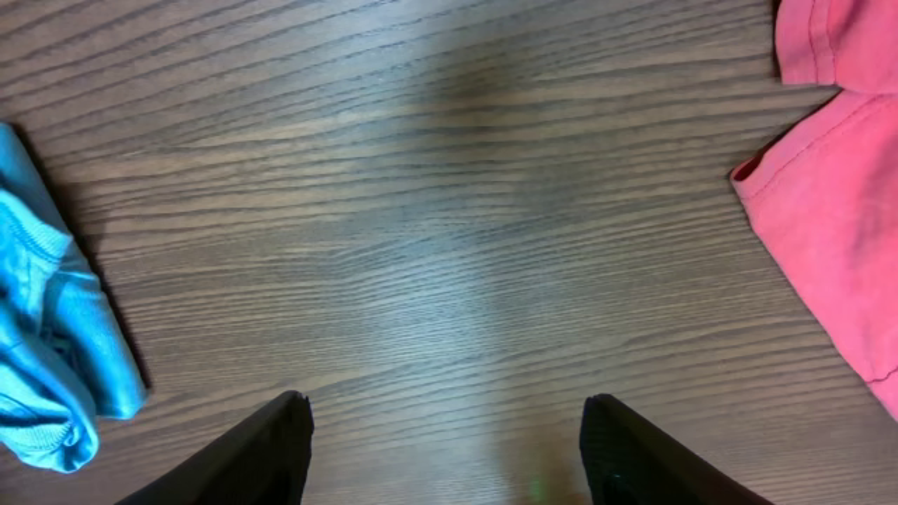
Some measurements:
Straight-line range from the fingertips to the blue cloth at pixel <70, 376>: 282 mm.
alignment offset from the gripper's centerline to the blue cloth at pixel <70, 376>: Left: 222 mm, down: 107 mm.
